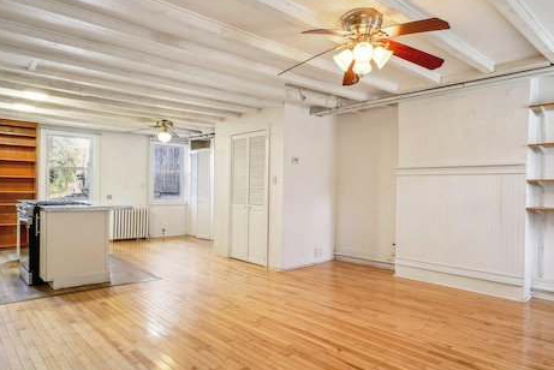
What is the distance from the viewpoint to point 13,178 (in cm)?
750

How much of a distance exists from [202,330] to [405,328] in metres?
1.86

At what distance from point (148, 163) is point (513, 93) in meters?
7.83

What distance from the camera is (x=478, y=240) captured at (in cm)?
429

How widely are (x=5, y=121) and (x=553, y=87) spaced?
9.15 m

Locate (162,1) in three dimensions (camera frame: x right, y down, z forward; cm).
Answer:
(-85, -137, 279)

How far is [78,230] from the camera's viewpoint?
183 inches

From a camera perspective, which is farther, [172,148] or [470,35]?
[172,148]

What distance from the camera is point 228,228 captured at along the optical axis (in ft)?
21.5

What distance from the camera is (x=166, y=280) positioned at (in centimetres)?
496

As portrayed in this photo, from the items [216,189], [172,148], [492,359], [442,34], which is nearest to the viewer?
[492,359]

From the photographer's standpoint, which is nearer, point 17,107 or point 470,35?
point 470,35

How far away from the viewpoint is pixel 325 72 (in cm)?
434

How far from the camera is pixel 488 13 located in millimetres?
2920

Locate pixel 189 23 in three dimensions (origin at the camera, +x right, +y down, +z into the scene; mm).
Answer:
(-705, -1305, 3010)

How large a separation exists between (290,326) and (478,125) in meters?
3.32

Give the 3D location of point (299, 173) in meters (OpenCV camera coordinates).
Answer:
(0.38, -0.18, 5.81)

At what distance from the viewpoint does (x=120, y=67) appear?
4174 mm

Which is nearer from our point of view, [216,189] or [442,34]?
[442,34]

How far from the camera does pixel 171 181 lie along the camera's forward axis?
9562mm

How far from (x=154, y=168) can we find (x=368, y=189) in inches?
226

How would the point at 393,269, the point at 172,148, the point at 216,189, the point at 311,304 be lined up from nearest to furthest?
the point at 311,304 < the point at 393,269 < the point at 216,189 < the point at 172,148

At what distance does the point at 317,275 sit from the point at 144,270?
2.64 meters
